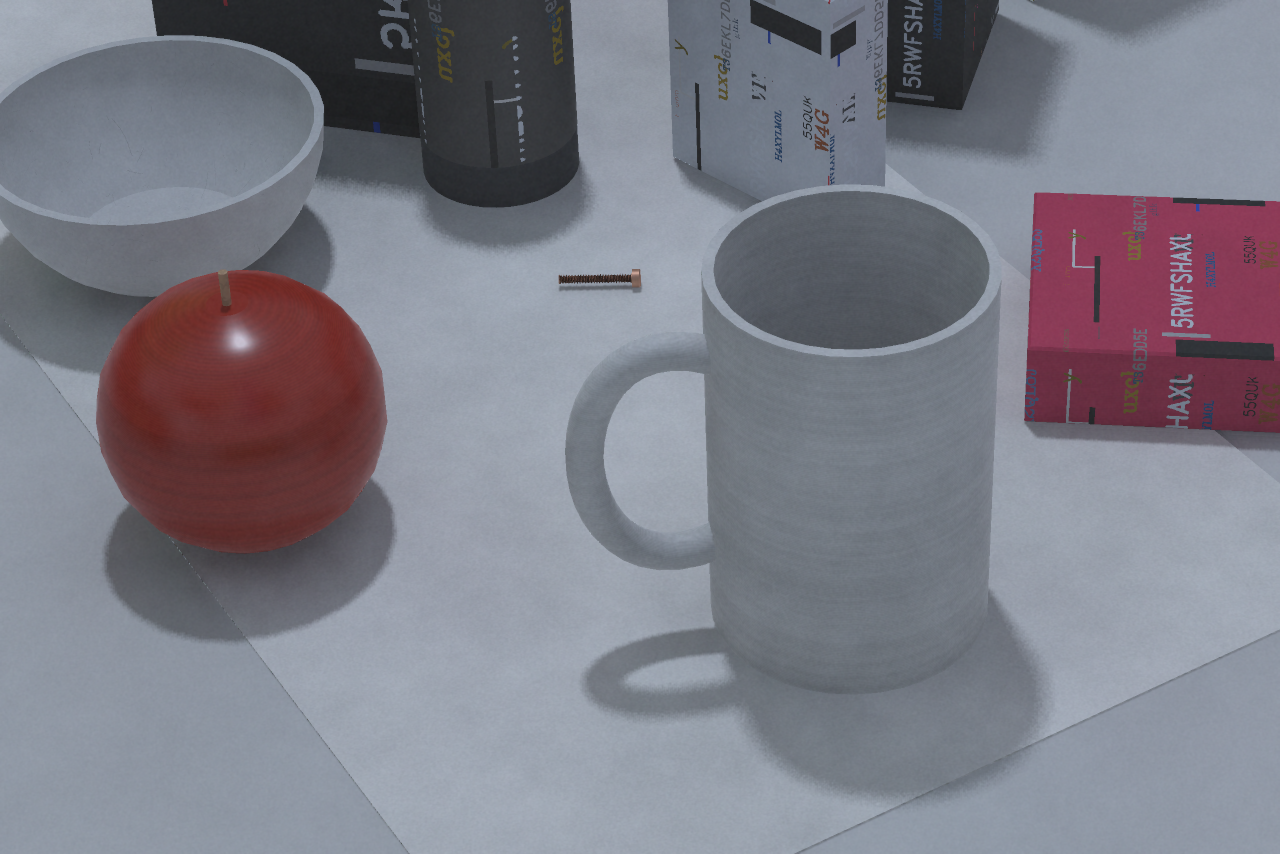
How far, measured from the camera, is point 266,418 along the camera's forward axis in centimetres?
82.7

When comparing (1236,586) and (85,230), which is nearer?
(1236,586)

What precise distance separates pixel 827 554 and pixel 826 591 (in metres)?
0.01

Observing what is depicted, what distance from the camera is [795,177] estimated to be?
98.2cm

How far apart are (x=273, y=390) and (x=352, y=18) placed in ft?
0.73

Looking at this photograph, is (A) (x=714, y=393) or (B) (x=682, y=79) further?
(B) (x=682, y=79)

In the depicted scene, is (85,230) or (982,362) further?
(85,230)

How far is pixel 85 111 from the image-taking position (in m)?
1.00

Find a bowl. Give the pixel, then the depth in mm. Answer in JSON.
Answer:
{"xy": [157, 159], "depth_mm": 1011}

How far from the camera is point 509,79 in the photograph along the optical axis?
38.37 inches

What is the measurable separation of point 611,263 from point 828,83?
0.09 metres

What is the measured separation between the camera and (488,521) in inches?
34.66

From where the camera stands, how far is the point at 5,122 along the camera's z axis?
38.54 inches

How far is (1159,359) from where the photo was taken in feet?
2.91

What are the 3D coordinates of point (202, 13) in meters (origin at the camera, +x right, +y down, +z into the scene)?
(-0.141, -0.134, 1.029)

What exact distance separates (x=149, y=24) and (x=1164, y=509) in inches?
16.49

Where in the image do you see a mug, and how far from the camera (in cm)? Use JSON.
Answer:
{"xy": [829, 436], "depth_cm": 76.9}

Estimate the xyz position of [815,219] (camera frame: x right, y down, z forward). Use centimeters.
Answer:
(4.5, -5.3, 81.3)

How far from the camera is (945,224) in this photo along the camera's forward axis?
0.80 meters
